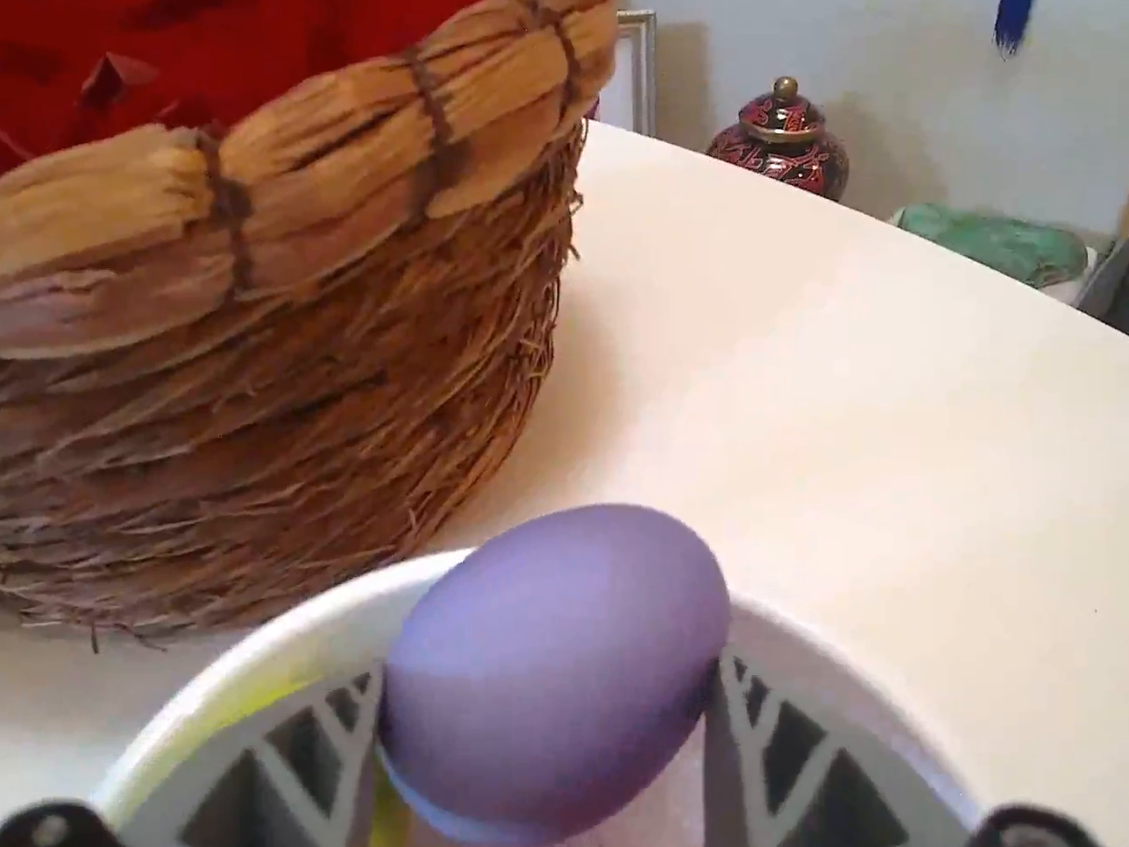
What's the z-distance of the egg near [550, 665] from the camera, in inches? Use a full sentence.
The camera is separated from the egg near [550, 665] by 4.3 inches.
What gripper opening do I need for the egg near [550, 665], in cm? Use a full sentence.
The span of the egg near [550, 665] from edge to edge is 5.3 centimeters.
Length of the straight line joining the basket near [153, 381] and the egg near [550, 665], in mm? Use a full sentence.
In the real scene, the basket near [153, 381] and the egg near [550, 665] are separated by 85 millimeters, point to point.
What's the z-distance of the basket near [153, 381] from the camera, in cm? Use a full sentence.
The z-distance from the camera to the basket near [153, 381] is 14.3 centimeters.
